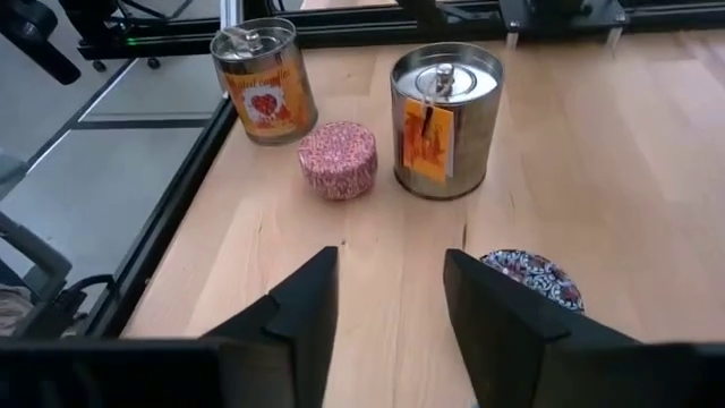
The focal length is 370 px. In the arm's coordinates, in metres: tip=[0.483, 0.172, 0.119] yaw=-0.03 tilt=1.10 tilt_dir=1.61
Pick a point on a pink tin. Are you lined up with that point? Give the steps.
Pink tin: pixel (338, 161)
Going straight down, the gripper lands at: (411, 391)
Error right in the image ≈ -0.039 m
Error up in the image ≈ 0.149 m
Image right, in the arm's axes = (cos(yaw), sin(yaw)) = (cos(-0.03), sin(-0.03)) = (1.000, -0.030)
Image up, in the arm's axes = (-sin(yaw), cos(yaw)) = (0.030, 1.000)
Move = error right × image right + error up × image up = -0.039 × (1.000, -0.030) + 0.149 × (0.030, 1.000) = (-0.035, 0.150) m
Target = tip + move = (0.483, 0.172) + (-0.035, 0.150) = (0.448, 0.322) m
Distance to move = √((-0.035)² + 0.150²) = 0.154 m
Lined up (within 0.02 m)? 0.154 ≥ 0.02, so no
